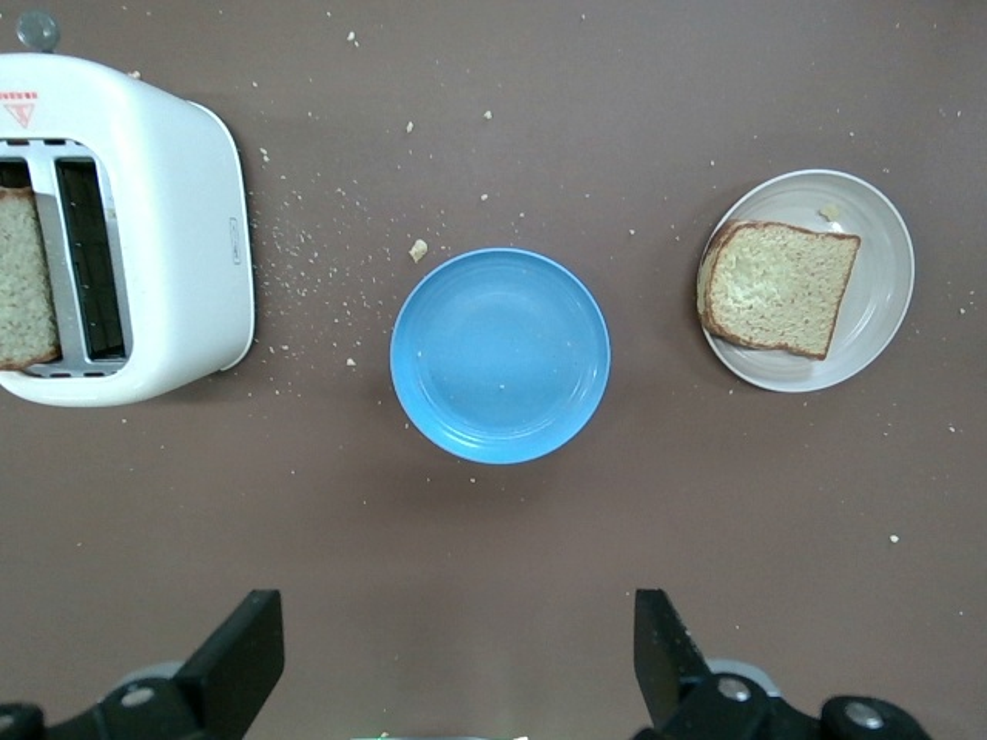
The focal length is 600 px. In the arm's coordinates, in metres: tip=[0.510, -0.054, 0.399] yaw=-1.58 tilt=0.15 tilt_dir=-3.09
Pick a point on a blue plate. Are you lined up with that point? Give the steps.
Blue plate: at (498, 343)
Spot straight below the gripper: (482, 340)
Error right in the picture: about 0.015 m
Error up in the picture: about -0.002 m
Picture right, in the arm's axes = (cos(yaw), sin(yaw)) = (cos(-1.58), sin(-1.58)) = (-0.009, -1.000)
Picture up, in the arm's axes = (-sin(yaw), cos(yaw)) = (1.000, -0.009)
Move = error right * picture right + error up * picture up = 0.015 * (-0.009, -1.000) + (-0.002) * (1.000, -0.009) = (-0.002, -0.015) m
Target = tip + move = (0.510, -0.054) + (-0.002, -0.015) = (0.508, -0.069) m
Length of the move = sqrt((-0.002)^2 + (-0.015)^2) = 0.015 m
Lined up (within 0.02 m)? 0.015 < 0.02, so yes
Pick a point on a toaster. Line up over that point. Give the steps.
Toaster: at (128, 165)
Spot straight below the gripper: (482, 340)
Error right in the picture: about -0.212 m
Error up in the picture: about 0.144 m
Picture right, in the arm's axes = (cos(yaw), sin(yaw)) = (cos(-1.58), sin(-1.58)) = (-0.009, -1.000)
Picture up, in the arm's axes = (-sin(yaw), cos(yaw)) = (1.000, -0.009)
Move = error right * picture right + error up * picture up = -0.212 * (-0.009, -1.000) + 0.144 * (1.000, -0.009) = (0.146, 0.211) m
Target = tip + move = (0.510, -0.054) + (0.146, 0.211) = (0.656, 0.157) m
Length of the move = sqrt(0.146^2 + 0.211^2) = 0.257 m
Lined up before the move (within 0.02 m)? 0.257 >= 0.02, so no
